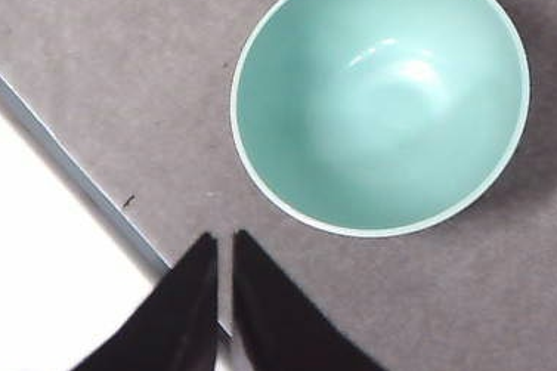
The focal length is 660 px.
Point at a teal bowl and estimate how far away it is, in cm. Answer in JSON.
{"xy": [378, 102], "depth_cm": 32.2}
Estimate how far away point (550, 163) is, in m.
0.285
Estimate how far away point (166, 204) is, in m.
0.351
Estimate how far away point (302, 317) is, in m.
0.089
